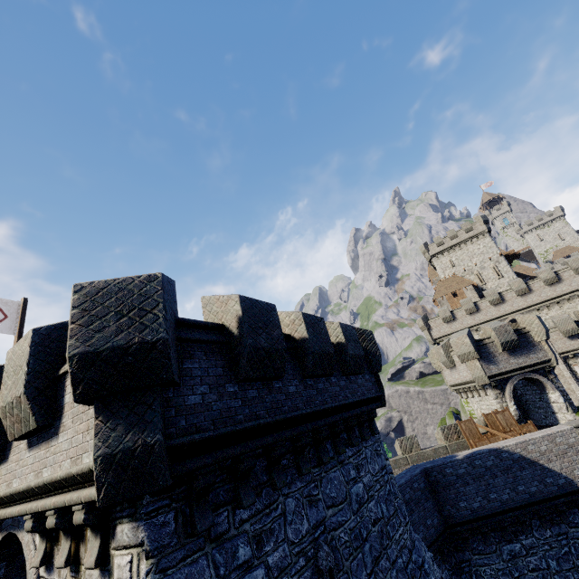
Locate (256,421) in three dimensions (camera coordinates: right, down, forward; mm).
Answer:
(-663, 2645, 5816)

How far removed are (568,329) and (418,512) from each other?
93.3ft

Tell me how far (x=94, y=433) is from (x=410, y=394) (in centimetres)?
8467

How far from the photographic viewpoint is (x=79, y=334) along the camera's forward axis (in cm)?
425

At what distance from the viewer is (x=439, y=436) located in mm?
20109

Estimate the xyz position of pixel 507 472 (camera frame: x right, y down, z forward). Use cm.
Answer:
(1124, 947, 1496)

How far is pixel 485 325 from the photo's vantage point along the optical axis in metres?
22.4

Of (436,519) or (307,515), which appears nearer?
(307,515)

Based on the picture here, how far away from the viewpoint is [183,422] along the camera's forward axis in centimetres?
461

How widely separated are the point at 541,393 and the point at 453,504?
491 inches

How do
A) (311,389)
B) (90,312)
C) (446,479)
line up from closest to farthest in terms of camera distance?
(90,312)
(311,389)
(446,479)

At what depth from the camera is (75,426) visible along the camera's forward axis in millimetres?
4684

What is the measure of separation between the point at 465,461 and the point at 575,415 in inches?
417

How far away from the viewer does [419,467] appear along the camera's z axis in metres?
15.6

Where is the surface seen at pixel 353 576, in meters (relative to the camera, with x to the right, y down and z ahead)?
(1.51, 6.78, 6.84)

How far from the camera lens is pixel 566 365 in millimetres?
29750

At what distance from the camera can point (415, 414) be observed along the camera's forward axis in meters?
75.2

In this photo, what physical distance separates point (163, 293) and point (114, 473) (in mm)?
2577

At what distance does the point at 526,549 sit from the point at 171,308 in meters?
20.5

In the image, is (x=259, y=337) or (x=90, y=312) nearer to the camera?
(x=90, y=312)

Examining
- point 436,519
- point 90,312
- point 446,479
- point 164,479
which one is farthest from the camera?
point 446,479

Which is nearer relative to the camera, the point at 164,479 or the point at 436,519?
the point at 164,479

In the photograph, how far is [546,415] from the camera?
70.0 ft
